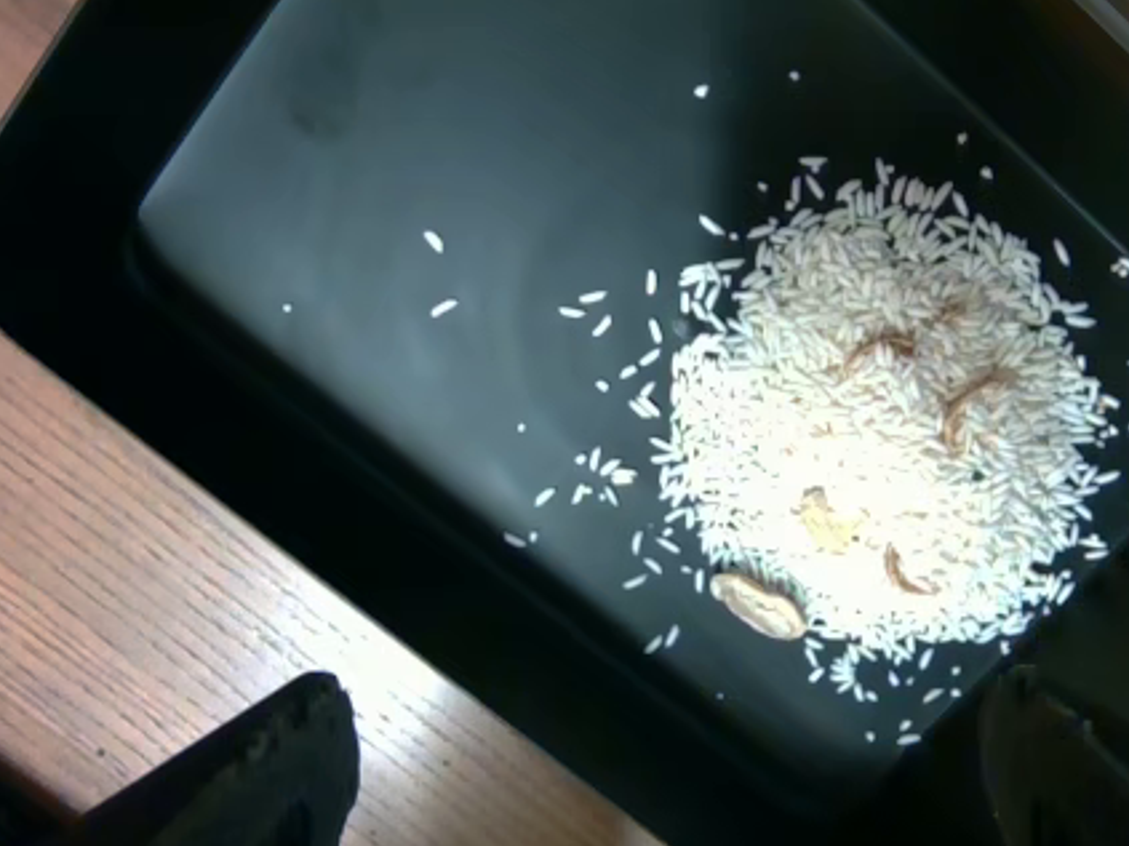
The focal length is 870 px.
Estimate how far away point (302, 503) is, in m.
0.20
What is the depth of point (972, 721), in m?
0.23
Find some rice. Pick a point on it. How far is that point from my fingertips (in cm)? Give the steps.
Where the fingertips would meet: pixel (654, 716), depth ≈ 9.5 cm
Rice: pixel (890, 396), depth ≈ 21.2 cm
Forward = object depth - fingertip depth = 21.2 - 9.5 = 11.7 cm
Right of the fingertips ≈ 5.6 cm
Down from the fingertips ≈ -3.7 cm
Straight-line distance = √(forward² + right² + down²) = √(11.7² + 5.6² + (-3.7)²) = 13.5 cm
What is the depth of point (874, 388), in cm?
21.3
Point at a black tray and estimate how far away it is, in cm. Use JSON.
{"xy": [457, 100], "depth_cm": 20.7}
